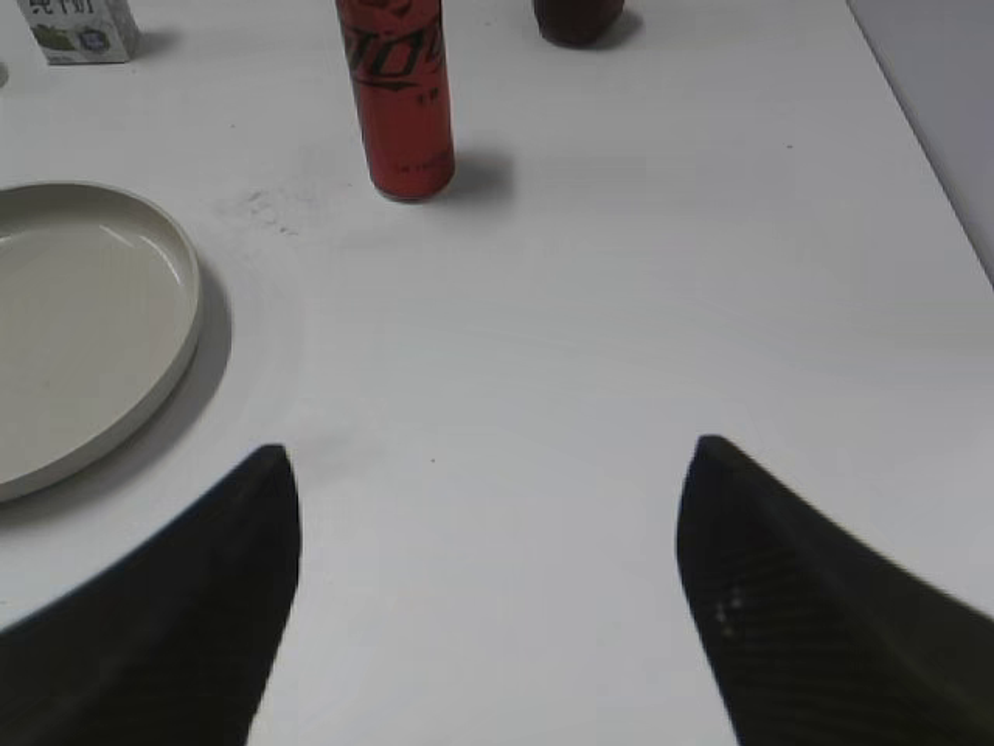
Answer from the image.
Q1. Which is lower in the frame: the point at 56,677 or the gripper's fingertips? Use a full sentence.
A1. In the frame, the point at 56,677 appears lower than the gripper's fingertips.

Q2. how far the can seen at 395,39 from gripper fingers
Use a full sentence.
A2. From the fingertips, the distance to the can seen at 395,39 comes to 0.339 m.

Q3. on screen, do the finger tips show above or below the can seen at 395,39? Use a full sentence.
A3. The finger tips appear below the can seen at 395,39 in the picture.

